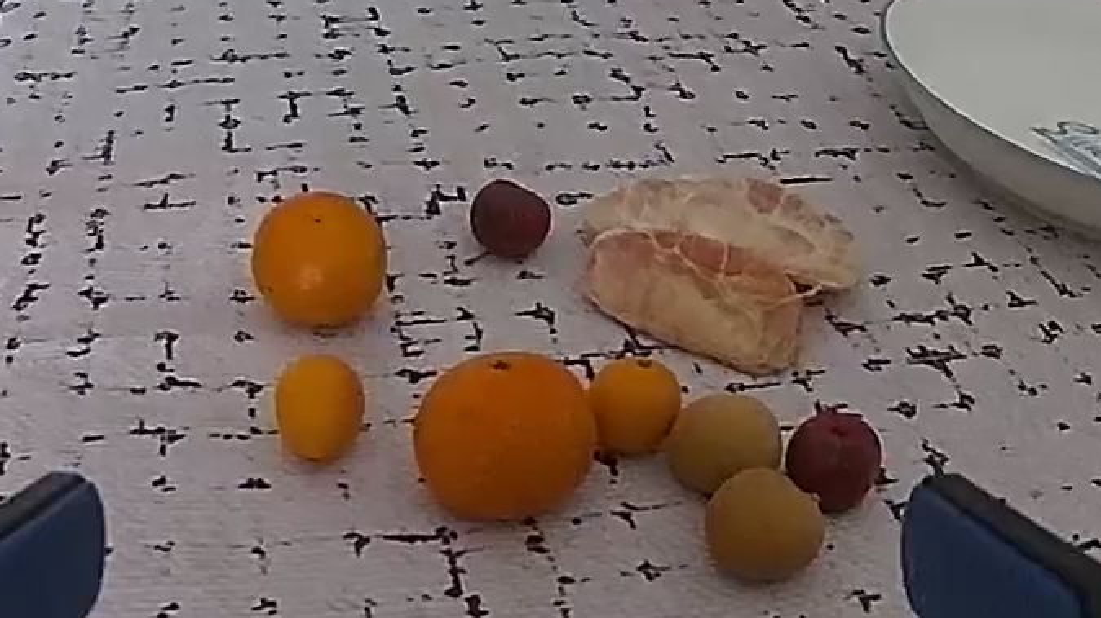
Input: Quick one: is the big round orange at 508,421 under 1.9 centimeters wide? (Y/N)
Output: N
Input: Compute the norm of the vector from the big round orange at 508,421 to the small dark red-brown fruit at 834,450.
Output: 8.1 centimeters
